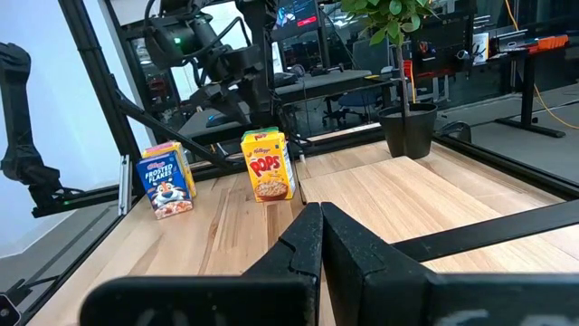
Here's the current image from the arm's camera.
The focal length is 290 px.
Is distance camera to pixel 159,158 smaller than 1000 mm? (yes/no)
Yes.
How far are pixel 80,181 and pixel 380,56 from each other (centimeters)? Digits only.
351.0
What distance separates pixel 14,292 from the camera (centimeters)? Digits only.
42.7
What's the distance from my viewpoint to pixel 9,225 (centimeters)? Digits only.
232.4
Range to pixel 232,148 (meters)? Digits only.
1.105
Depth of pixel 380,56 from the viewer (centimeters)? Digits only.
337.4
